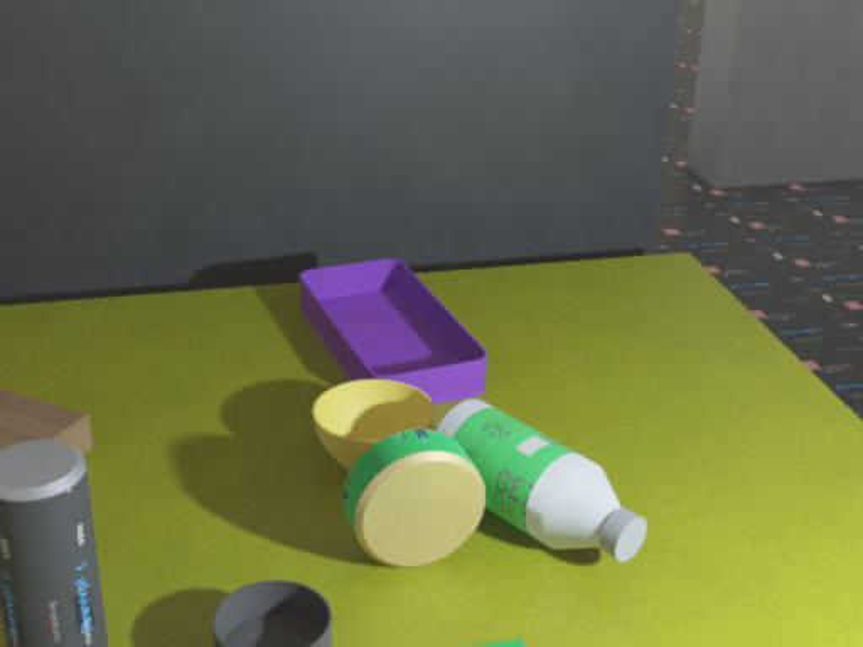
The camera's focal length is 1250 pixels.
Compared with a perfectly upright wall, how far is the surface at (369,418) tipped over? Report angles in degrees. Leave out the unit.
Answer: 33
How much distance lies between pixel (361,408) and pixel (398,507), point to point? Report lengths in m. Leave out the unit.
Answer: 0.169
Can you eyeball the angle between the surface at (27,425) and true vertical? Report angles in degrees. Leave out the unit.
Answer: 90
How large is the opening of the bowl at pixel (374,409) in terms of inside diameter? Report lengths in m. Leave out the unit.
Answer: 0.082
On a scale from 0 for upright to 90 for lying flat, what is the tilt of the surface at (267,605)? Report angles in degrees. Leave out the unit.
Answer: 1
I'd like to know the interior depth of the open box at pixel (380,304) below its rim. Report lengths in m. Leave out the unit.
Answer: 0.030
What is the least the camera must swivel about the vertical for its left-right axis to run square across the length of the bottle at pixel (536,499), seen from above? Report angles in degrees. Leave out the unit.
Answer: 44
